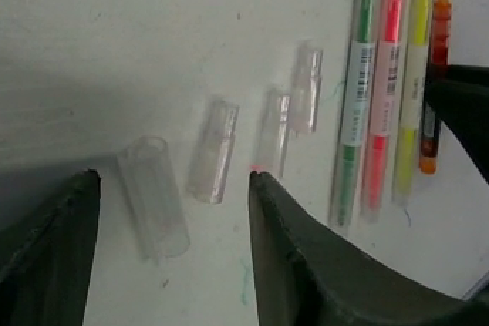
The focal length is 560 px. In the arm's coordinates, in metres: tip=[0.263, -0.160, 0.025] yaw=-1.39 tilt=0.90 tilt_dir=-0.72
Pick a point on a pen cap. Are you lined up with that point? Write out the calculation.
Pen cap: pixel (144, 164)
Where the gripper would land if lowered straight down: (134, 157)
Gap right in the image ≈ 0.003 m
Gap up in the image ≈ -0.004 m
Image right, in the arm's axes = (cos(yaw), sin(yaw)) = (cos(-1.39), sin(-1.39)) = (0.180, -0.984)
Image up, in the arm's axes = (-sin(yaw), cos(yaw)) = (0.984, 0.180)
Move = gap right · image right + gap up · image up = 0.003 · (0.180, -0.984) + (-0.004) · (0.984, 0.180) = (-0.003, -0.004) m
New position = tip + move = (0.263, -0.160) + (-0.003, -0.004) = (0.260, -0.164) m
Distance to move = √((-0.003)² + (-0.004)²) = 0.005 m
Lined up (within 0.02 m)? 0.005 < 0.02, so yes
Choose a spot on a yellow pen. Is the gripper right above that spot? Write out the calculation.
Yellow pen: pixel (417, 53)
Where the gripper would land if lowered straight down: (134, 157)
Gap right in the image ≈ 0.179 m
Gap up in the image ≈ -0.002 m
Image right, in the arm's axes = (cos(yaw), sin(yaw)) = (cos(-1.39), sin(-1.39)) = (0.180, -0.984)
Image up, in the arm's axes = (-sin(yaw), cos(yaw)) = (0.984, 0.180)
Move = gap right · image right + gap up · image up = 0.179 · (0.180, -0.984) + (-0.002) · (0.984, 0.180) = (0.030, -0.176) m
New position = tip + move = (0.263, -0.160) + (0.030, -0.176) = (0.293, -0.336) m
Distance to move = √(0.030² + (-0.176)²) = 0.179 m
Lined up (within 0.02 m)? 0.179 ≥ 0.02, so no
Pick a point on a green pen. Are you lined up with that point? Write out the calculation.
Green pen: pixel (360, 74)
Where the gripper would land if lowered straight down: (134, 157)
Gap right in the image ≈ 0.117 m
Gap up in the image ≈ 0.001 m
Image right, in the arm's axes = (cos(yaw), sin(yaw)) = (cos(-1.39), sin(-1.39)) = (0.180, -0.984)
Image up, in the arm's axes = (-sin(yaw), cos(yaw)) = (0.984, 0.180)
Move = gap right · image right + gap up · image up = 0.117 · (0.180, -0.984) + 0.001 · (0.984, 0.180) = (0.022, -0.115) m
New position = tip + move = (0.263, -0.160) + (0.022, -0.115) = (0.285, -0.275) m
Distance to move = √(0.022² + (-0.115)²) = 0.117 m
Lined up (within 0.02 m)? 0.117 ≥ 0.02, so no
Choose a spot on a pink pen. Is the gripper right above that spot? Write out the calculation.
Pink pen: pixel (388, 50)
Where the gripper would land if lowered straight down: (134, 157)
Gap right in the image ≈ 0.142 m
Gap up in the image ≈ 0.006 m
Image right, in the arm's axes = (cos(yaw), sin(yaw)) = (cos(-1.39), sin(-1.39)) = (0.180, -0.984)
Image up, in the arm's axes = (-sin(yaw), cos(yaw)) = (0.984, 0.180)
Move = gap right · image right + gap up · image up = 0.142 · (0.180, -0.984) + 0.006 · (0.984, 0.180) = (0.031, -0.139) m
New position = tip + move = (0.263, -0.160) + (0.031, -0.139) = (0.294, -0.299) m
Distance to move = √(0.031² + (-0.139)²) = 0.142 m
Lined up (within 0.02 m)? 0.142 ≥ 0.02, so no
